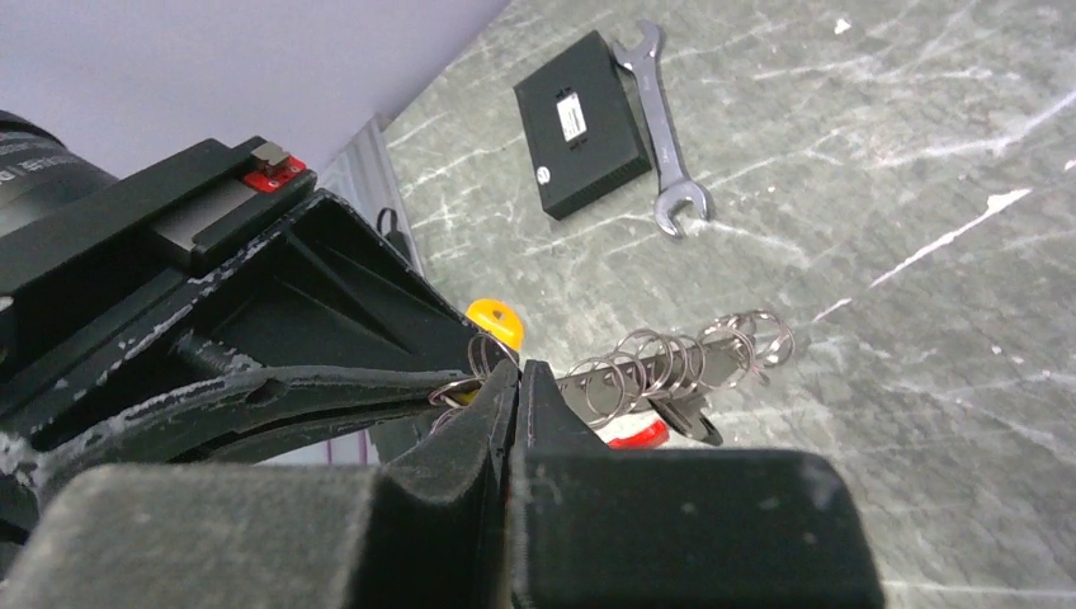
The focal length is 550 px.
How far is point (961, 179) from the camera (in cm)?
34.5
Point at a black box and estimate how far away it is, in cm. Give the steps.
Location: (577, 121)
Edges: (527, 142), (629, 106)
Size in the image = √((629 - 527)² + (142 - 106)²) = 108 px
True size ≈ 10.4 cm
Depth = focal length × true size / size in the image = 550 × 10.4 / 108 = 53.0 cm
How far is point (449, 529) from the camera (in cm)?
4.8
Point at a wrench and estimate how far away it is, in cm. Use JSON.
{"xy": [660, 114], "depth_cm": 47.7}
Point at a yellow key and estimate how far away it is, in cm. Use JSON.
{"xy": [492, 322], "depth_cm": 18.8}
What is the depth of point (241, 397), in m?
0.118
